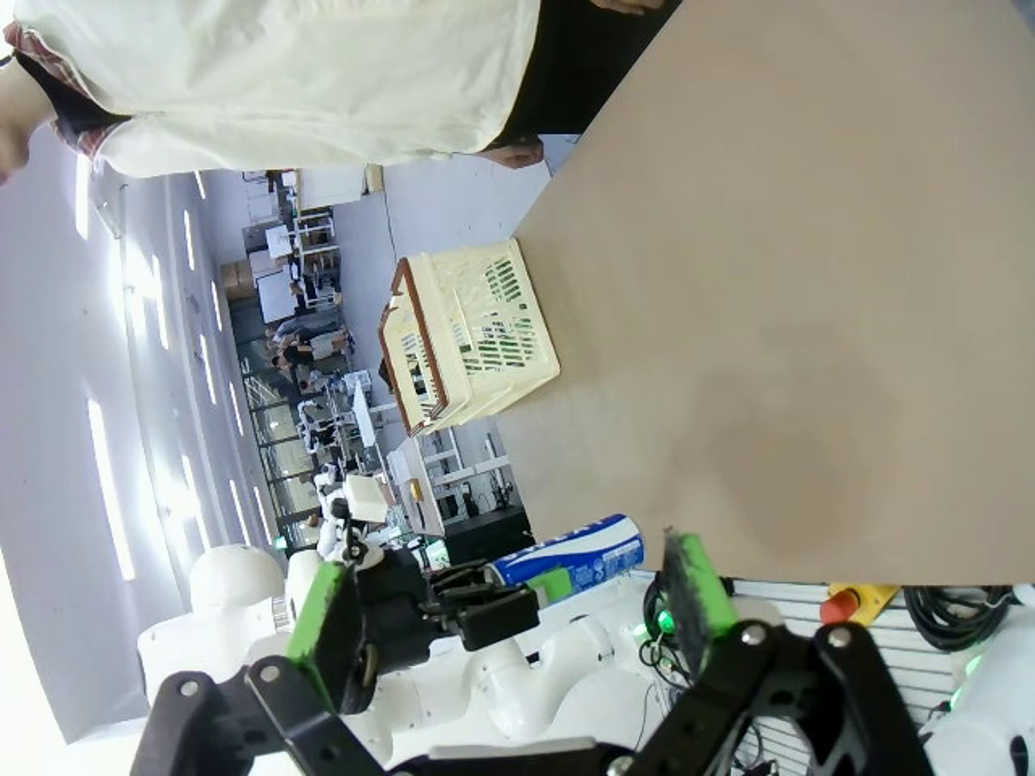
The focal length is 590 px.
Edge to edge, how wide is the can at (x=576, y=561)? I need it in cm. Number only.
Answer: 5
Find the distance between the can at (x=576, y=561) and the camera. I need it in cm. Number only.
Answer: 46
Say the depth of the basket at (x=464, y=338). I need it in cm. Number only.
Answer: 91
